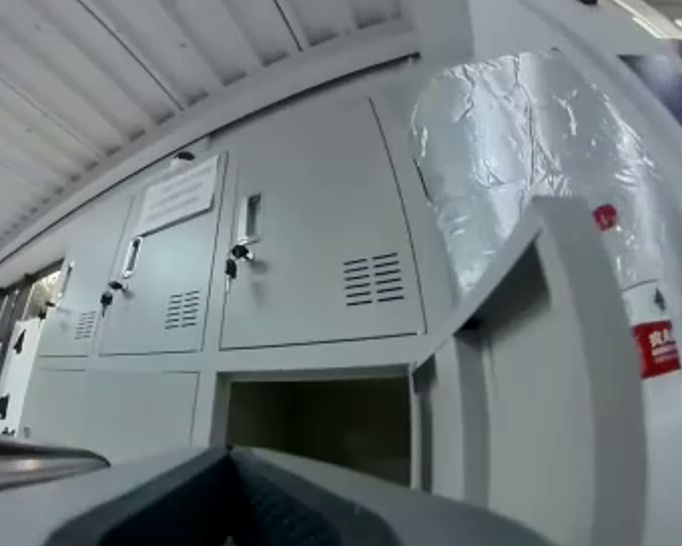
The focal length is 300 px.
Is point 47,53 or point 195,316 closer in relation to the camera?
point 195,316

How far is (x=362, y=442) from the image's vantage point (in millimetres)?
589

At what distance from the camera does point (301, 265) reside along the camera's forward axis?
403 mm

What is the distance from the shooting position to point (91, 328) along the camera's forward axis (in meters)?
0.467

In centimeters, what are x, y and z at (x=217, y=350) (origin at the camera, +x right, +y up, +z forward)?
(-16.3, -10.5, 37.7)

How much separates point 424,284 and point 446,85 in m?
0.474

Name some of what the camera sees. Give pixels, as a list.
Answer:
- door [502,372]

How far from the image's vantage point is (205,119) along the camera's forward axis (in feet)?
4.465

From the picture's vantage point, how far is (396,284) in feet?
1.183

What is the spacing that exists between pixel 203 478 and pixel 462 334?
0.161m

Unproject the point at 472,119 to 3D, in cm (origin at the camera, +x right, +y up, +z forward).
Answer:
(24.6, 27.1, 54.0)

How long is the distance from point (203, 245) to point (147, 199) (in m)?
0.271

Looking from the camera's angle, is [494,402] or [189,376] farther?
[189,376]

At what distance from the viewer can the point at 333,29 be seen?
4.222 feet

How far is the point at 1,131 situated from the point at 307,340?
7.937 feet

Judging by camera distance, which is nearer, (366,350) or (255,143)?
(366,350)

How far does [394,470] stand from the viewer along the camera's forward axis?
0.556 metres

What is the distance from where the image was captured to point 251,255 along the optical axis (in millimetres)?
433
